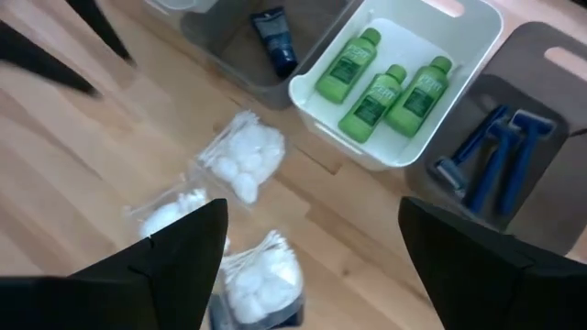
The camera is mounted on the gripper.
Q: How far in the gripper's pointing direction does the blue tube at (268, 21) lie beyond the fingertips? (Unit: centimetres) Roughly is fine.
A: ~32 centimetres
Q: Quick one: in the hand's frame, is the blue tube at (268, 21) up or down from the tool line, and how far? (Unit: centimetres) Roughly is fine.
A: 9 centimetres up
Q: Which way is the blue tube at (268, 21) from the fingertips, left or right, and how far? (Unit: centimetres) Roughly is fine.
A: 4 centimetres left
